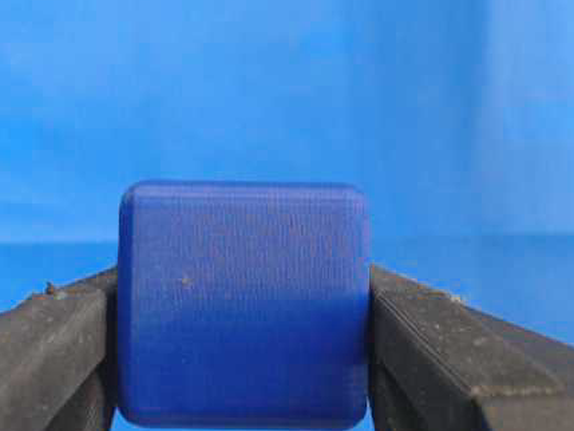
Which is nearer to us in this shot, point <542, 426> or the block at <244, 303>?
point <542, 426>
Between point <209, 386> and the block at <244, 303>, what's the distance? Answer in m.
0.015 m
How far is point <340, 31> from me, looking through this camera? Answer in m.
0.416 m
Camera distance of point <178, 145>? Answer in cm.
40.0 cm
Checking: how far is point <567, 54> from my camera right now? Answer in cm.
42.2 cm
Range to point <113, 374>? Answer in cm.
15.1 cm
